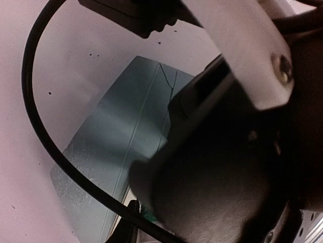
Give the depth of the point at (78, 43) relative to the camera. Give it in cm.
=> ~12.0 cm
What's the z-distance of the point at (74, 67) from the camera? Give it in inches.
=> ~4.9 in
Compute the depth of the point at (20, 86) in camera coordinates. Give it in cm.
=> ~12.6 cm
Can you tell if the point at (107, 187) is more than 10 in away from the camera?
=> no
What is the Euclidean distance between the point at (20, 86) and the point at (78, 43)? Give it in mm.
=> ~73 mm
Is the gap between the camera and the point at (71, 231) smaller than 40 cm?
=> yes
